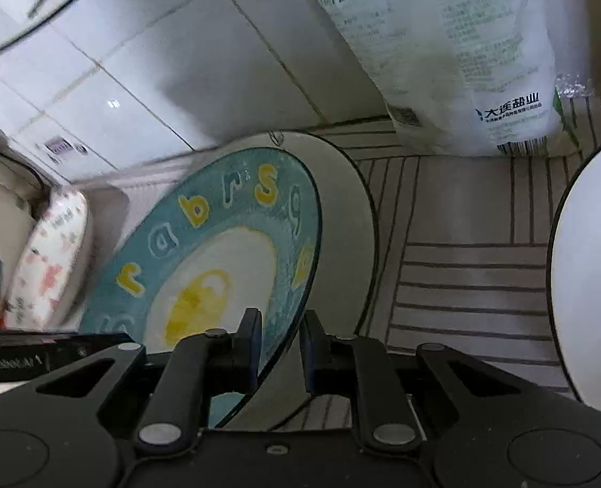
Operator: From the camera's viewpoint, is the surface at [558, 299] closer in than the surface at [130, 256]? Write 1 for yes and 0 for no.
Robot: 1
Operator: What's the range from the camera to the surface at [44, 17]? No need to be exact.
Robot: 9 in
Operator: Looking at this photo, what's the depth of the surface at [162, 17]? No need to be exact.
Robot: 9 in
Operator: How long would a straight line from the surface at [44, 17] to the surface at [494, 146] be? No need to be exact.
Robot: 13 in
